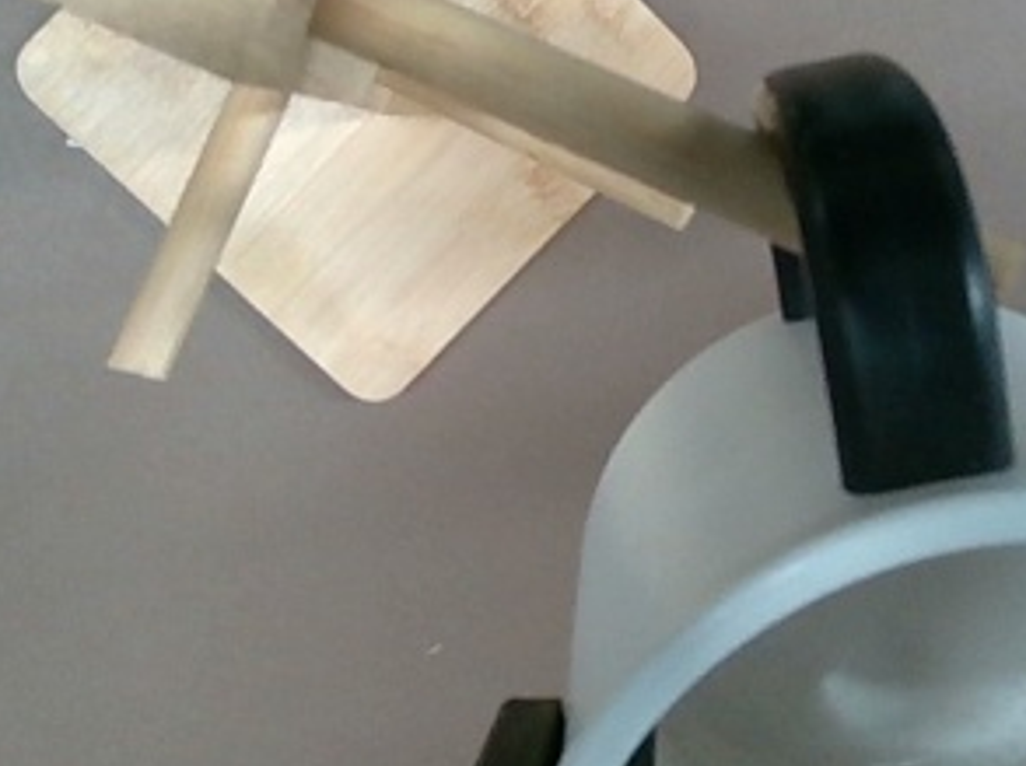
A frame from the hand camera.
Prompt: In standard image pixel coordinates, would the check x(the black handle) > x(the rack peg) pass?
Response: Yes

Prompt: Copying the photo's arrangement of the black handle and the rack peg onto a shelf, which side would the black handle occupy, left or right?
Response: Right

